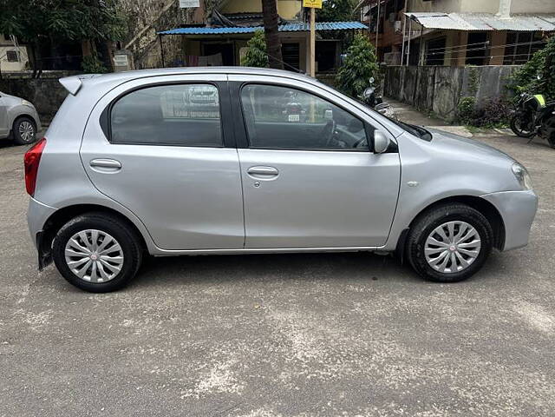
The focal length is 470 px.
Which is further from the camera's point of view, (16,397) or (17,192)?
(17,192)

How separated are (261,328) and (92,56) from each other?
13477 millimetres

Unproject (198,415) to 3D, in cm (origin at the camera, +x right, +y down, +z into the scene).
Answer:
(-42, 110, 248)

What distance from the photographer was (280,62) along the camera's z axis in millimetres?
8172

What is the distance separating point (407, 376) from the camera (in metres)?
2.75

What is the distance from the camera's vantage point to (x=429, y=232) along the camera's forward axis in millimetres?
3697

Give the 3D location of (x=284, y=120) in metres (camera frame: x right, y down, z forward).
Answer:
(0.06, -0.69, 3.64)

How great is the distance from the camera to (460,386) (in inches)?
105

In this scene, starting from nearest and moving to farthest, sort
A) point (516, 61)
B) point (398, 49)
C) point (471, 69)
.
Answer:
point (471, 69)
point (516, 61)
point (398, 49)

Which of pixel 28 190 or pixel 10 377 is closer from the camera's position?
pixel 10 377

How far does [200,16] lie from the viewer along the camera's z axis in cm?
1941

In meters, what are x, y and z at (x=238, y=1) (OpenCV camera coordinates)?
(-1.69, -8.83, 20.00)

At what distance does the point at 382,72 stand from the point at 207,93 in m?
19.9

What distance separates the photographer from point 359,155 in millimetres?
3605

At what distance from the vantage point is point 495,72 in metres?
11.1

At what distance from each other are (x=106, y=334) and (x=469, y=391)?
2.33m

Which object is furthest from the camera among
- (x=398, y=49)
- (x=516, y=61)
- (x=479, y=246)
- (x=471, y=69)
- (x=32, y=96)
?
(x=398, y=49)

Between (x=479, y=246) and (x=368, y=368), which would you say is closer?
(x=368, y=368)

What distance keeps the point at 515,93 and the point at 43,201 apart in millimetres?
10779

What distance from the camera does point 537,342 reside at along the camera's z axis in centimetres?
305

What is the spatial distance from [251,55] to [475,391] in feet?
36.2

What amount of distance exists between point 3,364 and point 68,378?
484mm

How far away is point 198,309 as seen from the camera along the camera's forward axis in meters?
3.52
